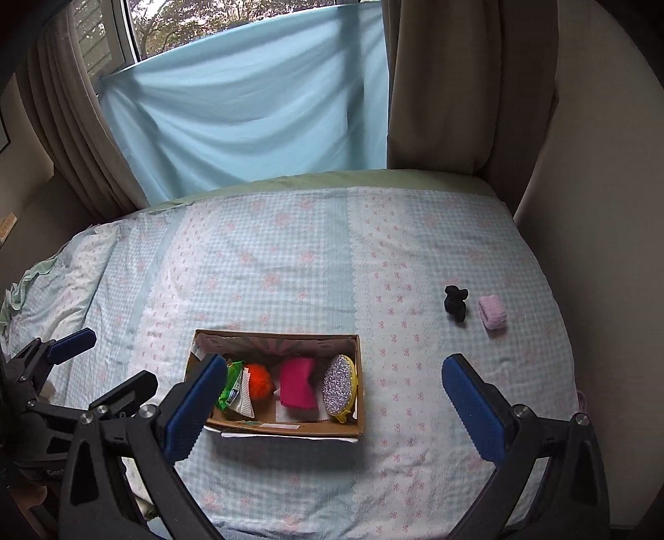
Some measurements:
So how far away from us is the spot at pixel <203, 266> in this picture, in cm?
66.7
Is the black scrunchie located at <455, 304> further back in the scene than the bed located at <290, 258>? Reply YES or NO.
NO
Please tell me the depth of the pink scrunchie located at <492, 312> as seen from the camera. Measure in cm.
47.0
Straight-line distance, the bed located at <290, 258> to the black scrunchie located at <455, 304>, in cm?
41.4
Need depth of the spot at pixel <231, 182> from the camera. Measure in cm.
110.6
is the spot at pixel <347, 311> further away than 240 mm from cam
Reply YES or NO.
YES
